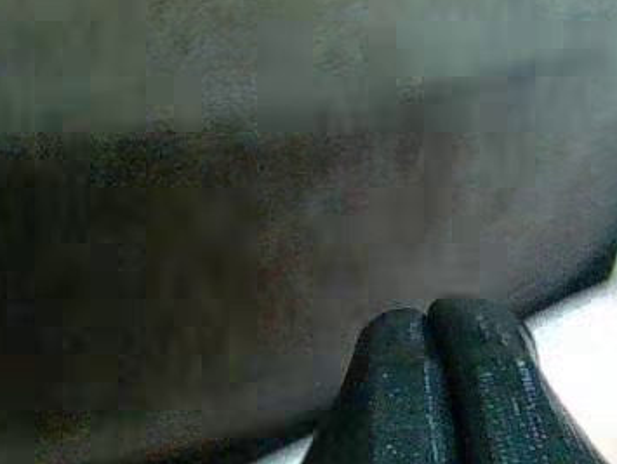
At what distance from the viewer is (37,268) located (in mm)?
197

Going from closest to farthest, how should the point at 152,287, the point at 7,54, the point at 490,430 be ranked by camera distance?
the point at 490,430
the point at 7,54
the point at 152,287

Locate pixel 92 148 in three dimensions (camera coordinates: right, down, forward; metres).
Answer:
(-0.052, -0.020, 0.180)

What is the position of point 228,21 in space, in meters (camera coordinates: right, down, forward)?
(-0.019, -0.052, 0.180)

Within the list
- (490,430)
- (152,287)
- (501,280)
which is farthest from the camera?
(501,280)

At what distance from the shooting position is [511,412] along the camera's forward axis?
64 mm

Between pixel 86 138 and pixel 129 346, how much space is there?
0.232 ft

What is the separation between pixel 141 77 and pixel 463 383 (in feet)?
0.429

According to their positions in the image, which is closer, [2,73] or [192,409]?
[2,73]

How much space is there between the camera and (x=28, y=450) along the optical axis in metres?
0.242

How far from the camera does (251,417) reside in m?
0.261

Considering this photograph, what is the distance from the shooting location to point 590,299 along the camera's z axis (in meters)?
0.286

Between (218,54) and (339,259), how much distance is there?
3.09 inches

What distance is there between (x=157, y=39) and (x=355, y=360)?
11.6 cm

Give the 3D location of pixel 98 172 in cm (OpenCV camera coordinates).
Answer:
(-5.2, -1.5, 18.4)

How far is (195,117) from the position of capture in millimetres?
184

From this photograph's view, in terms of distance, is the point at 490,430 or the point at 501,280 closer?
the point at 490,430

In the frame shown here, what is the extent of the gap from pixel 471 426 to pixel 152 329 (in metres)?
0.166

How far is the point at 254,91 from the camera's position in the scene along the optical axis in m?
0.187

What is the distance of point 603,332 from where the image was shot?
0.252m

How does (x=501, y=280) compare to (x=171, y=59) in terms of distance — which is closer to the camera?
(x=171, y=59)

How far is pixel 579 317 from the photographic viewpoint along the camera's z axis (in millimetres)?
268

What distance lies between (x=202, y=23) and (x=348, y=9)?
0.040m
